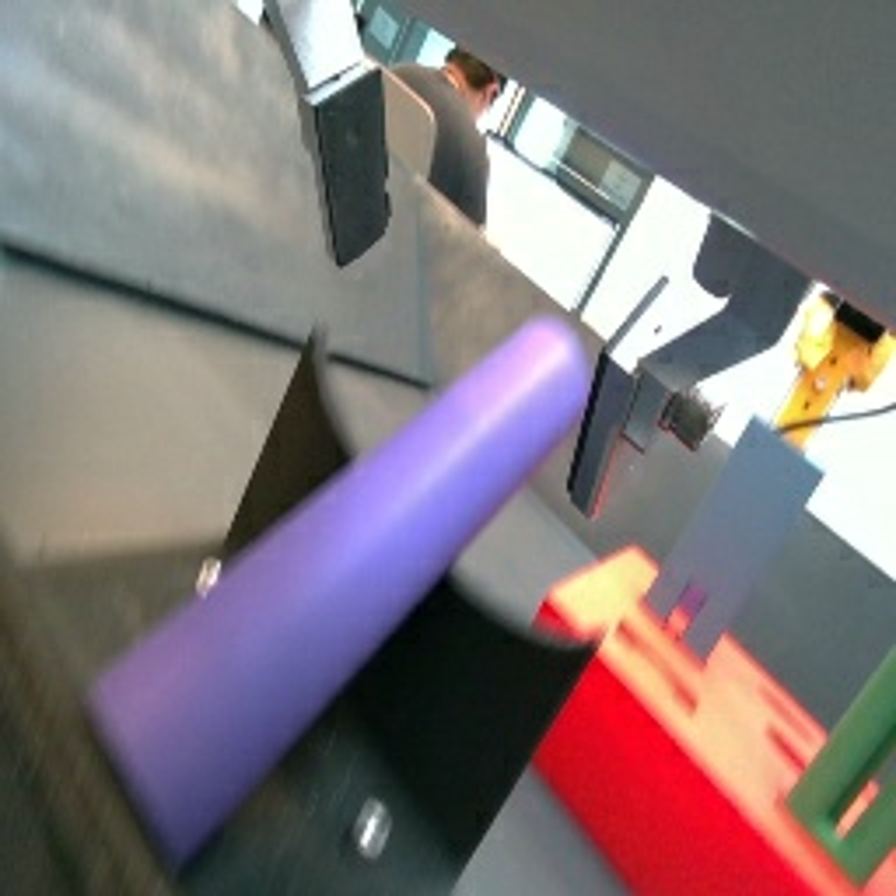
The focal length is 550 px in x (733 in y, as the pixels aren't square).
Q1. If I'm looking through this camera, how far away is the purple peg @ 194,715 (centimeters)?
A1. I'd estimate 9.8 centimeters.

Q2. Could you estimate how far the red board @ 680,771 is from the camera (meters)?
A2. Close to 0.203 meters.

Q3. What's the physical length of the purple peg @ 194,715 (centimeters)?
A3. I'd guess 14.9 centimeters.

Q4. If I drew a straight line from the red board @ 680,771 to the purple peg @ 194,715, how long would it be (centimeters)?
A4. Somewhere around 18.0 centimeters.

